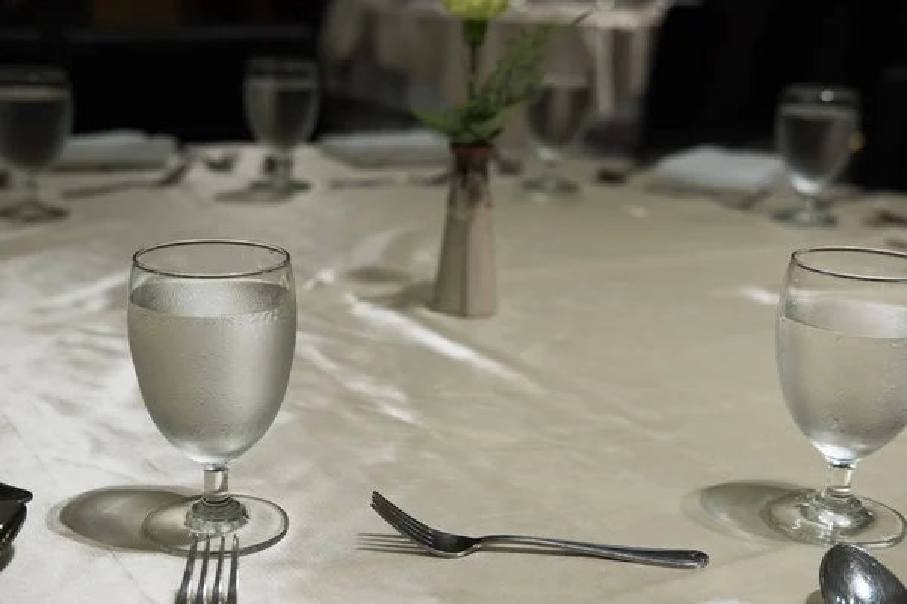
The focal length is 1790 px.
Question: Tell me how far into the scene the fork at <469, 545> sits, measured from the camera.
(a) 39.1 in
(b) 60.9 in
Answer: (a) 39.1 in

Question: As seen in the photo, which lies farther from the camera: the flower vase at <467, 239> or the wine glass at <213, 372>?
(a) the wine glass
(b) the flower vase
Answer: (b) the flower vase

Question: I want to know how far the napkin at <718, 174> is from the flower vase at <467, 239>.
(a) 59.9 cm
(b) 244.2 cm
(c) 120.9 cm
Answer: (a) 59.9 cm

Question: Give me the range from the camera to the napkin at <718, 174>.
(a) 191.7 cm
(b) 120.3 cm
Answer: (a) 191.7 cm

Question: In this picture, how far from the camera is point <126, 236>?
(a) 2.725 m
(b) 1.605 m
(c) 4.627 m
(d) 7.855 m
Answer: (b) 1.605 m

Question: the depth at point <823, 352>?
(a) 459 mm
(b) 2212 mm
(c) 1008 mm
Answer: (c) 1008 mm

